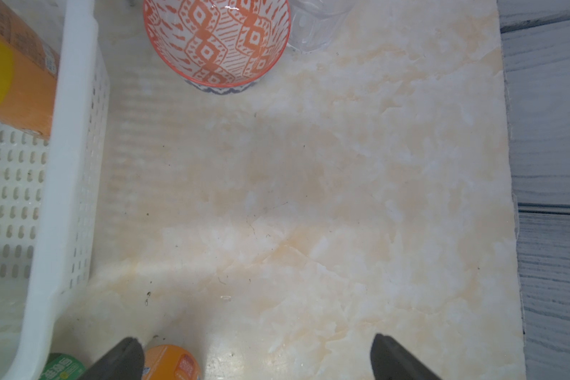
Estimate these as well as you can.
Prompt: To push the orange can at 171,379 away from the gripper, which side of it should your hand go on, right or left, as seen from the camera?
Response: right

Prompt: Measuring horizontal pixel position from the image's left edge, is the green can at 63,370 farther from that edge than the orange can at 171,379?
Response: no

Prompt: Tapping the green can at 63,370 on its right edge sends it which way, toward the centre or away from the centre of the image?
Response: away from the centre

